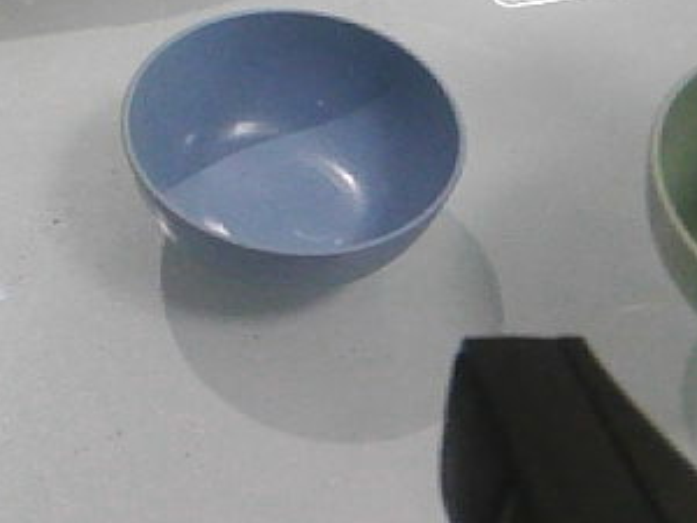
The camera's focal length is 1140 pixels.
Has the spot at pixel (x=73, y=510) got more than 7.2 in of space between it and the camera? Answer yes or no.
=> Yes.
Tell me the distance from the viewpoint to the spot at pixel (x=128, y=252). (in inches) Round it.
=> 18 in.
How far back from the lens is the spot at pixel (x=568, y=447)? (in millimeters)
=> 97 mm.
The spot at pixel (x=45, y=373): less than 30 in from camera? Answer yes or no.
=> Yes.
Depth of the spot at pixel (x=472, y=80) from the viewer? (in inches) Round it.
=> 22 in.
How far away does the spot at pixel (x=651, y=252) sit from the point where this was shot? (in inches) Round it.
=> 20 in.
